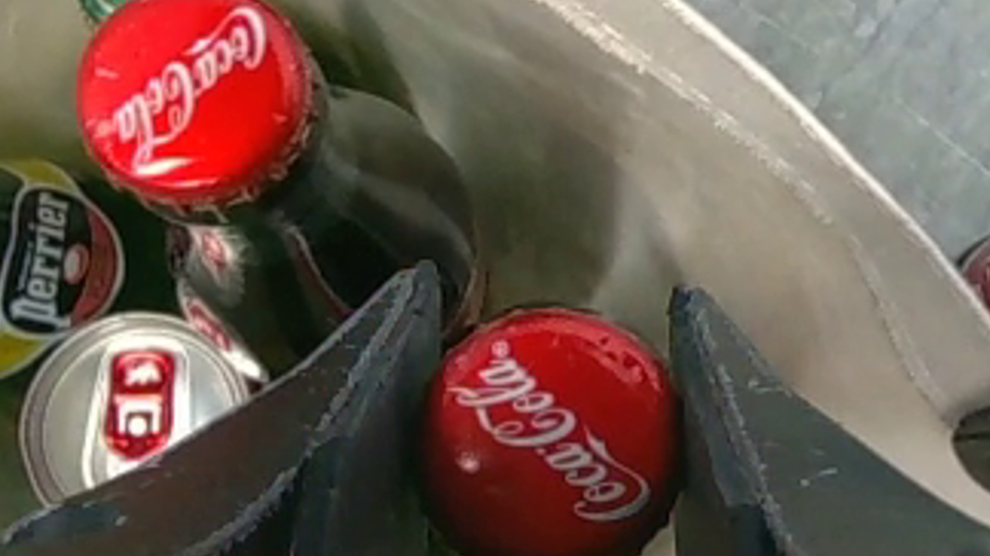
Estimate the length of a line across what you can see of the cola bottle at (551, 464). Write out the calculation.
Real size ~ 1.9 cm
Opposite edges: (420, 464), (679, 464)
Size in the image = 679 - 420 = 259 px
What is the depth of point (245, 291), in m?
0.19
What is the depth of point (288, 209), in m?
0.17
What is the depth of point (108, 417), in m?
0.27
